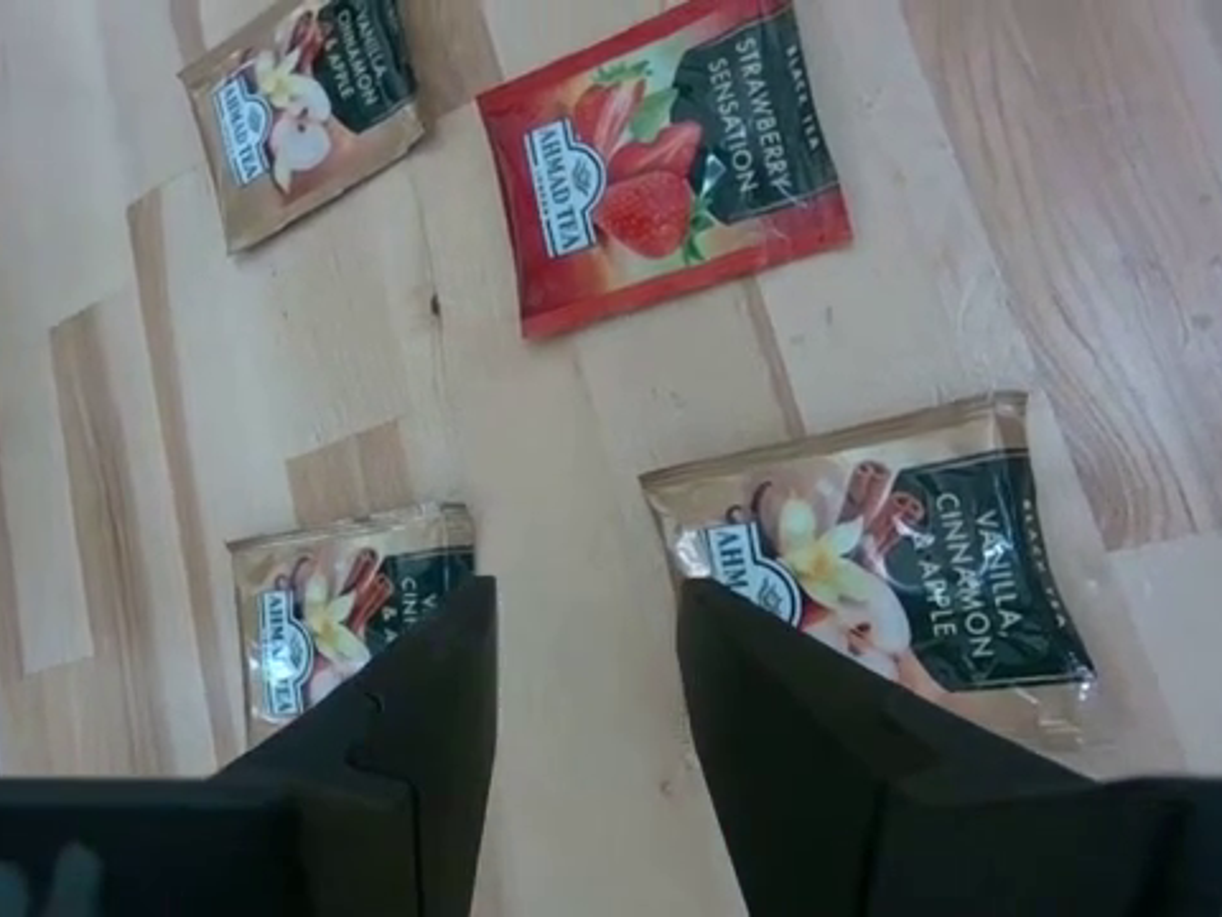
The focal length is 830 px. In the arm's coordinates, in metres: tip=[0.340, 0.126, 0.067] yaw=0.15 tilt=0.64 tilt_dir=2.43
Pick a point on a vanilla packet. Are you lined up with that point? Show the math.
Vanilla packet: at (877, 574)
Where the gripper would land if lowered vertically: (717, 585)
Error right in the image ≈ 0.032 m
Error up in the image ≈ 0.002 m
Image right, in the arm's axes = (cos(yaw), sin(yaw)) = (cos(0.15), sin(0.15)) = (0.989, 0.149)
Image up, in the arm's axes = (-sin(yaw), cos(yaw)) = (-0.149, 0.989)
Move = error right × image right + error up × image up = 0.032 × (0.989, 0.149) + 0.002 × (-0.149, 0.989) = (0.031, 0.007) m
Target = tip + move = (0.340, 0.126) + (0.031, 0.007) = (0.371, 0.133) m
Distance to move = √(0.031² + 0.007²) = 0.032 m
Lined up (within 0.02 m)? 0.032 ≥ 0.02, so no
